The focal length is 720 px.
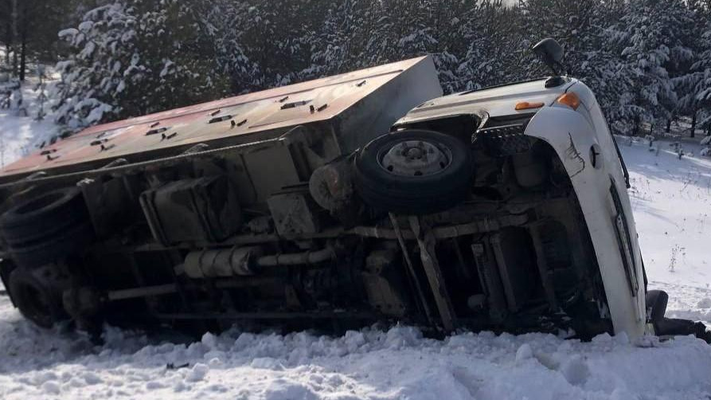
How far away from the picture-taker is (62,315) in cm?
605

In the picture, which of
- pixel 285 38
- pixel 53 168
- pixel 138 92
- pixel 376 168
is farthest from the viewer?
pixel 285 38

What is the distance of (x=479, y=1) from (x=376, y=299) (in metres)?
24.0

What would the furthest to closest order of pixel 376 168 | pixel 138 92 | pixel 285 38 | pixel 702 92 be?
pixel 702 92
pixel 285 38
pixel 138 92
pixel 376 168

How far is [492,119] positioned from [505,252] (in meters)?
0.82

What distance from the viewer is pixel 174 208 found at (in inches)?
207

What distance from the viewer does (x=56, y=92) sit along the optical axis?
15.2 m

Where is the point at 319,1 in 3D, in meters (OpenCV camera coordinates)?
(-1.29, -7.11, 25.62)

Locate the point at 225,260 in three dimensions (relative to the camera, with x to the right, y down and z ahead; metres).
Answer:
(-0.95, 0.44, 5.21)

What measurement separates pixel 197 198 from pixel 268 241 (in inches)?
23.5

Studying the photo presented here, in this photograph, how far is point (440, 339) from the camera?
463 centimetres

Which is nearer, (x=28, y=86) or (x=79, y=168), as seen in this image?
(x=79, y=168)

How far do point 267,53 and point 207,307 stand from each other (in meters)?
18.9

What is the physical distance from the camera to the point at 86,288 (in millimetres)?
5837

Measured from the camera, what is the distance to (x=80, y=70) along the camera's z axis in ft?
45.9

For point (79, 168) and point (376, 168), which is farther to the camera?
point (79, 168)

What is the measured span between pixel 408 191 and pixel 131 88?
414 inches

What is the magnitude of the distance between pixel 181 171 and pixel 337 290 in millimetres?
1530

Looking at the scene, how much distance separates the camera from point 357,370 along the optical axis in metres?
3.82

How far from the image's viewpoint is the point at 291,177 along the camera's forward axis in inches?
198

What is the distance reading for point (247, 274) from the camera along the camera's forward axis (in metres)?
5.17

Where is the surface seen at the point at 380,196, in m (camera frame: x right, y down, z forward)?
(0.15, -0.02, 4.24)

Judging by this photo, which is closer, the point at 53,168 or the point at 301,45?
the point at 53,168
